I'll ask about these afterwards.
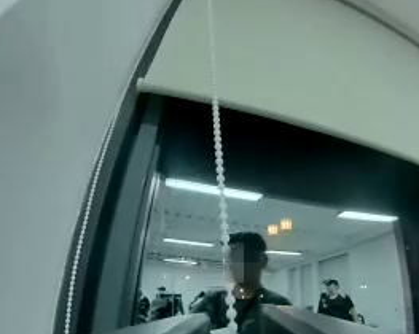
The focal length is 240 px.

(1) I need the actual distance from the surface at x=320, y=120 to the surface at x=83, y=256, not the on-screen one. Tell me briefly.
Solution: Close to 16.6 inches.
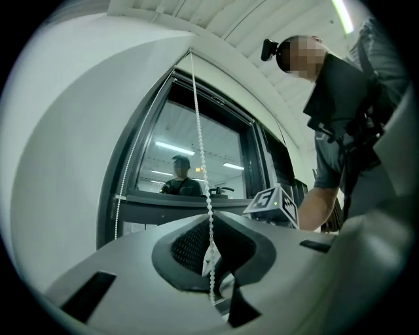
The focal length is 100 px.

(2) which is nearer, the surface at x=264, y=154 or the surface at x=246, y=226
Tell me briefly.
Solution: Going with the surface at x=246, y=226.
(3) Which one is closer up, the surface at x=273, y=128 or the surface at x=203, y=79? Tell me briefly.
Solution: The surface at x=203, y=79 is the nearer one.
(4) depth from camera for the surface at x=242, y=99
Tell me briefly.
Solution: 32.7 inches, roughly.
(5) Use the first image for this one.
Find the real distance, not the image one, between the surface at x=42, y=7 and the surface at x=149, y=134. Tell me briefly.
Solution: ~10.5 inches
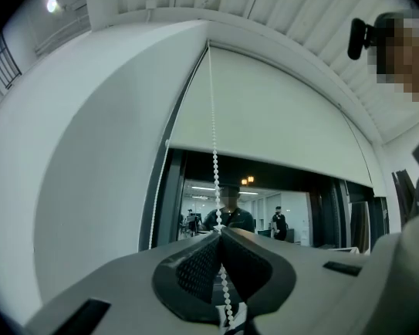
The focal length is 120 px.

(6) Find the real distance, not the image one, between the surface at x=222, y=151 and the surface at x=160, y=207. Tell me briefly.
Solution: Estimated: 8.8 inches.
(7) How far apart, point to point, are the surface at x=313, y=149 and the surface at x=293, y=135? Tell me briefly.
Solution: Around 4.8 inches, point to point.
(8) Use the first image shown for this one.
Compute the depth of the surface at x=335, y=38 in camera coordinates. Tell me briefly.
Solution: 24.0 inches or so.
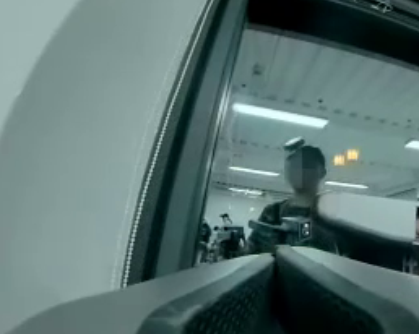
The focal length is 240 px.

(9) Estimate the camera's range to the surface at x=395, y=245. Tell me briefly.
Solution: Looks like 5.8 inches.
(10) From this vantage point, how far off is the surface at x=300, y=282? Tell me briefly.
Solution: About 3.5 inches.
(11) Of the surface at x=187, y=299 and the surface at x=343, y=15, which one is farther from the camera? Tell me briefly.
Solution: The more distant is the surface at x=343, y=15.
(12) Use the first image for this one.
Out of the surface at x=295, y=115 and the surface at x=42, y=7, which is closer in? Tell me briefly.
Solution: The surface at x=42, y=7 is nearer.
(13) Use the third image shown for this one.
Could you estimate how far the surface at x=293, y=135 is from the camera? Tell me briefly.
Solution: Close to 15.2 inches.
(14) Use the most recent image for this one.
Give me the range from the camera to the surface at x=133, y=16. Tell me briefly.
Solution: I'd say 8.7 inches.
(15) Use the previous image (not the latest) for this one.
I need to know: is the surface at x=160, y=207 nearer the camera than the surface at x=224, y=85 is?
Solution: yes
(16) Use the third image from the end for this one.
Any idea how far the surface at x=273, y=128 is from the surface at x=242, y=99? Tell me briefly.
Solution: Somewhere around 24.2 inches.
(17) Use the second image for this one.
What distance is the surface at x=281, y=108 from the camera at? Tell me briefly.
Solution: It's roughly 53.8 inches from the lens.
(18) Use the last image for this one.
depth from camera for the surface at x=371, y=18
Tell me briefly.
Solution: Approximately 19.4 inches.
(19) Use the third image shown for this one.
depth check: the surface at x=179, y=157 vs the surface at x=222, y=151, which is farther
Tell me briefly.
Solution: The surface at x=179, y=157 is further away.
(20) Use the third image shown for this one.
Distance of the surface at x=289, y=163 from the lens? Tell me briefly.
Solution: 12.9 inches.
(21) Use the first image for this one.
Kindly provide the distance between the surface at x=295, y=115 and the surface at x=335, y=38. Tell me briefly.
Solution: About 16.6 inches.
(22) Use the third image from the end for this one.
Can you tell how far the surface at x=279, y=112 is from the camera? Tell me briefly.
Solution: Estimated at 56.0 inches.
